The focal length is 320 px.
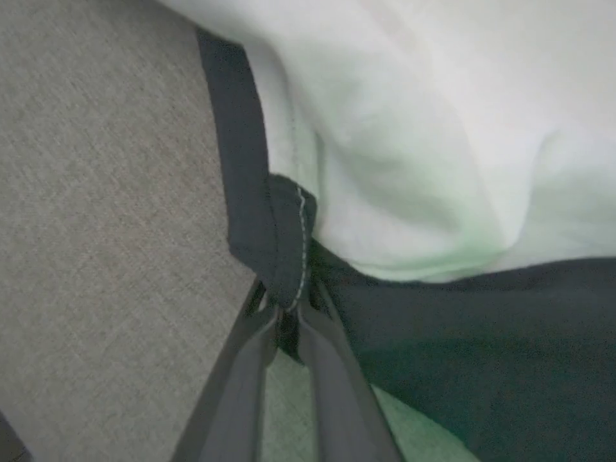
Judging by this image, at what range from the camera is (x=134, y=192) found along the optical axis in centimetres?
10.1

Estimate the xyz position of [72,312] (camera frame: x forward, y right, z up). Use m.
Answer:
(0.098, -0.078, -0.027)

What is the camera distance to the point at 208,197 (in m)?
0.103

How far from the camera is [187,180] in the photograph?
0.336ft

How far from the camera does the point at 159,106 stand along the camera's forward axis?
10.2 centimetres

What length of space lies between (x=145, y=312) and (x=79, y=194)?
4.5cm

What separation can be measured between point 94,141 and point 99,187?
0.052 ft

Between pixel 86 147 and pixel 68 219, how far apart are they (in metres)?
0.025

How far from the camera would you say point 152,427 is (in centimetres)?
9.8

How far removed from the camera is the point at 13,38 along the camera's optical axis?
0.097 meters

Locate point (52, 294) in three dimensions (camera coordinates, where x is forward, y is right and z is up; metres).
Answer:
(0.098, -0.085, -0.021)

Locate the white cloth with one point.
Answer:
(457,128)

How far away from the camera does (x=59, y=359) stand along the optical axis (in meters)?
0.097

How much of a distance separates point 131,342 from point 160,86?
3.36 inches

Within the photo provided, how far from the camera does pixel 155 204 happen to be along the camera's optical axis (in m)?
0.101
